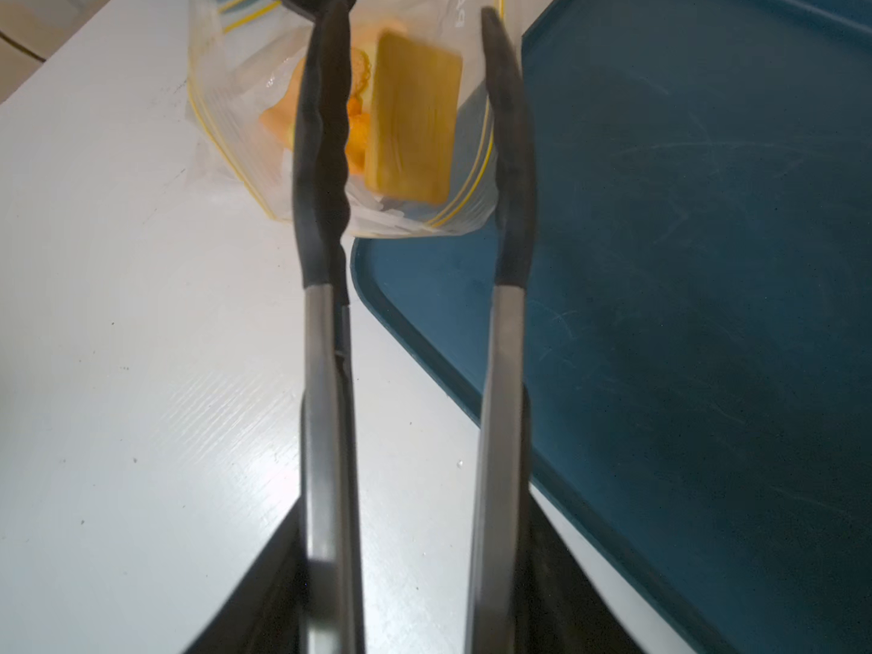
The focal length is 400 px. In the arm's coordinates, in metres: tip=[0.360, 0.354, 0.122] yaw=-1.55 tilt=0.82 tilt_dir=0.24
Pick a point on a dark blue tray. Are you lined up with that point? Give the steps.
Dark blue tray: at (759, 244)
Going straight down, the gripper lands at: (410, 516)
Error right in the image ≈ 0.140 m
Error up in the image ≈ 0.095 m
Image right, in the arm's axes = (cos(yaw), sin(yaw)) = (cos(-1.55), sin(-1.55)) = (0.021, -1.000)
Image up, in the arm's axes = (-sin(yaw), cos(yaw)) = (1.000, 0.021)
Move = error right × image right + error up × image up = 0.140 × (0.021, -1.000) + 0.095 × (1.000, 0.021) = (0.098, -0.138) m
Target = tip + move = (0.360, 0.354) + (0.098, -0.138) = (0.458, 0.216) m
Distance to move = √(0.098² + (-0.138)²) = 0.169 m
Lined up (within 0.02 m)? 0.169 ≥ 0.02, so no
